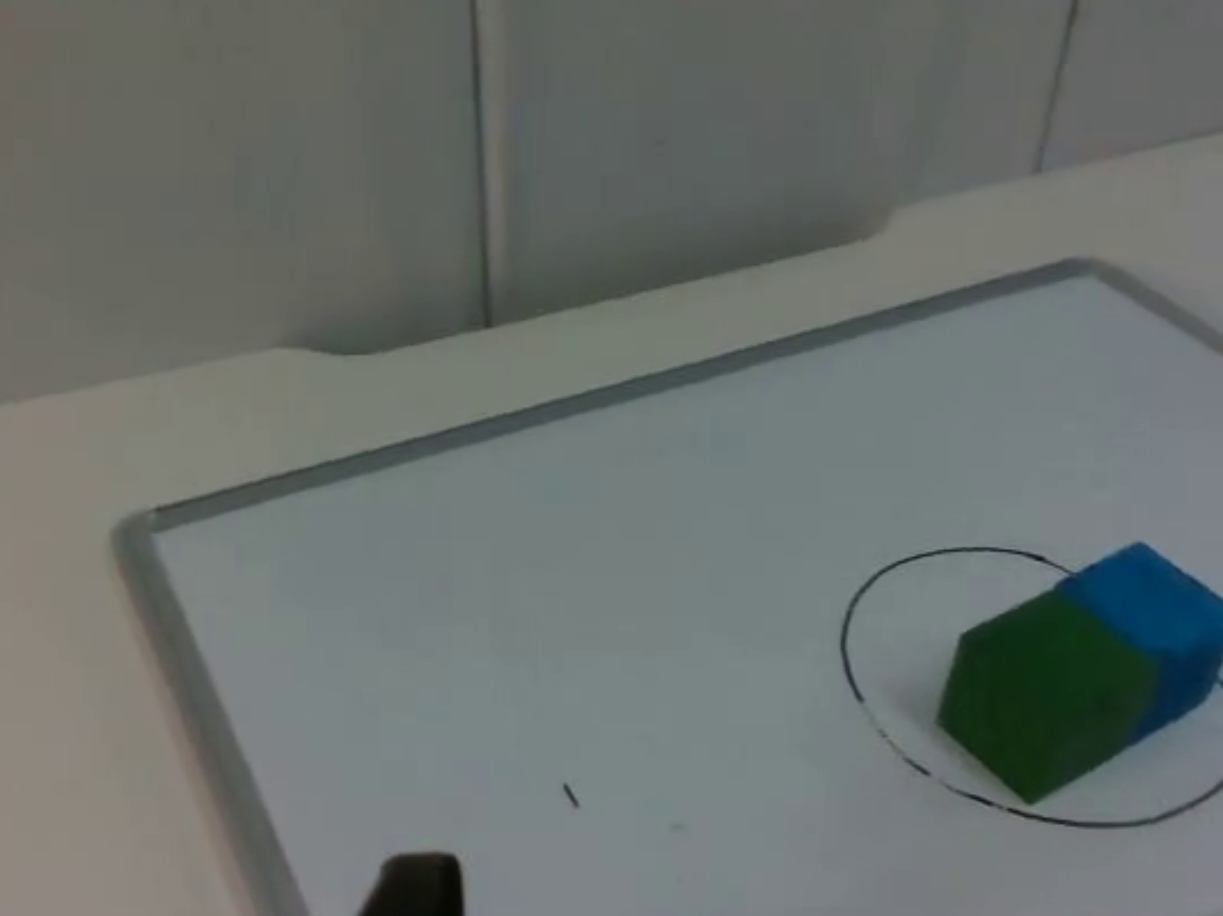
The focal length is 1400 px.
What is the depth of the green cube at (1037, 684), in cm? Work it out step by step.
Actual span ≈ 7.1 cm
Edges: (974, 628), (1116, 754)
Span in pixels = √((1116 − 974)² + (754 − 628)²) = 190 px
Depth = focal length × actual span / span in pixels = 1400 × 7.1 / 190 = 52.3 cm
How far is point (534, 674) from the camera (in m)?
0.564
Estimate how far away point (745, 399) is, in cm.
71.6
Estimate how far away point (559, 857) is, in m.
0.494
